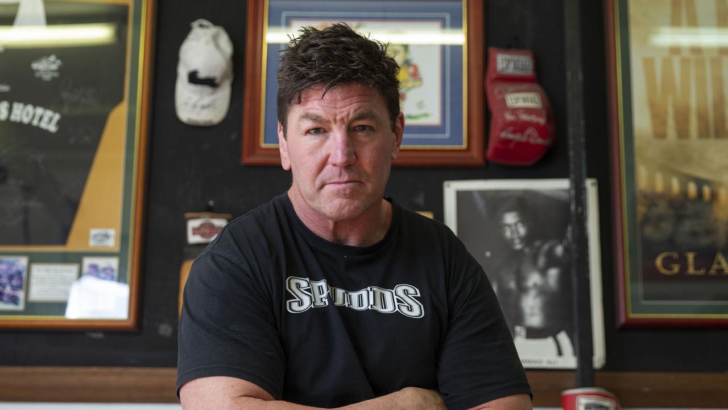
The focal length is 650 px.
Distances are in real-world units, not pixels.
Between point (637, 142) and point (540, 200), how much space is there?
498mm

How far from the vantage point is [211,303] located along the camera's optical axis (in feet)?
5.08

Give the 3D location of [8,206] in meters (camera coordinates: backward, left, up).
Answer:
(-2.90, 1.58, -0.01)

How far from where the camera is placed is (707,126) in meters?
2.91

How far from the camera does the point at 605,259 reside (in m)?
2.88

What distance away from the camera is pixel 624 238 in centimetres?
285

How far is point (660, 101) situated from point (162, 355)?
246 centimetres

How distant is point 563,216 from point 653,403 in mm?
865

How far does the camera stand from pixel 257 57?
9.79ft

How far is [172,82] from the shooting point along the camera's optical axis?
301 cm

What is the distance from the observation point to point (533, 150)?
9.29 ft

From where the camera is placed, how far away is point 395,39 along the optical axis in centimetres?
299

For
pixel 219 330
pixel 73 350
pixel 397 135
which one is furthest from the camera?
pixel 73 350

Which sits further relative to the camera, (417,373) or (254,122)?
(254,122)

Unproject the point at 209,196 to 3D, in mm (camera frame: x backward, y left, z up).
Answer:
(-2938, 694, 37)

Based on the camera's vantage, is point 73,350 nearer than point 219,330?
No

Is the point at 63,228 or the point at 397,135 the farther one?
the point at 63,228

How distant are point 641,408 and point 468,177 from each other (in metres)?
1.21

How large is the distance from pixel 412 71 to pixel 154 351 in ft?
5.52

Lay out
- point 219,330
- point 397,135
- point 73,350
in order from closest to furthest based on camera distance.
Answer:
point 219,330, point 397,135, point 73,350

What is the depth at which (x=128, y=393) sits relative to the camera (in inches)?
110

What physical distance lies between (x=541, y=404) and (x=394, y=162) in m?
1.21

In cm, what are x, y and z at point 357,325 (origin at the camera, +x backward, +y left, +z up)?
(-162, 2, -30)
